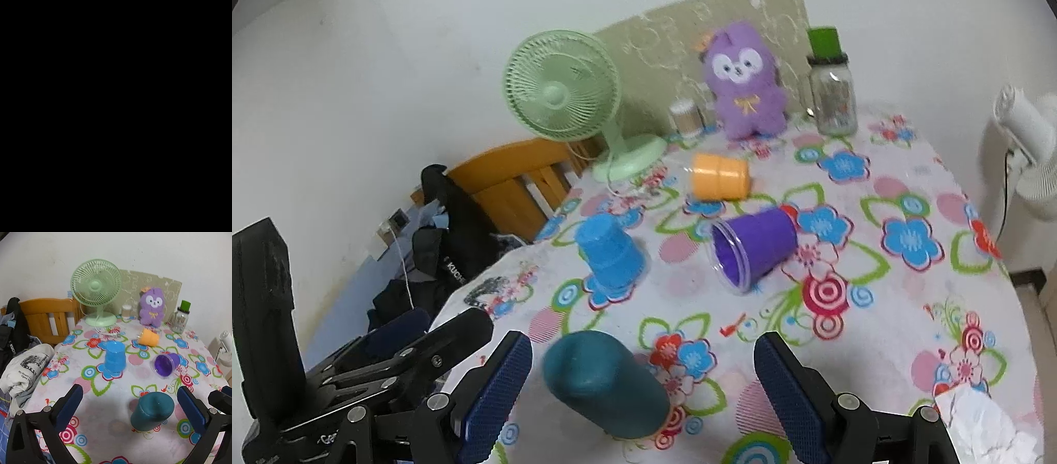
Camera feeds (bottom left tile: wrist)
I'm trying to figure out if the purple cup located at <165, 364> or the purple plush toy located at <152, 309> is closer to the camera. Which? the purple cup
The green lid located at <185, 305> or the small cotton-swab jar located at <126, 312>, which one's closer? the green lid
How much jaw opening does the orange cup located at <149, 338> require in centimeters? 8.3 cm
Which is farther away in this picture, the green desk fan located at <96, 291> or the teal cup located at <151, 411>? the green desk fan
Tell me which of the orange cup located at <149, 338> and the blue cup located at <114, 358> is more distant from the lens. the orange cup
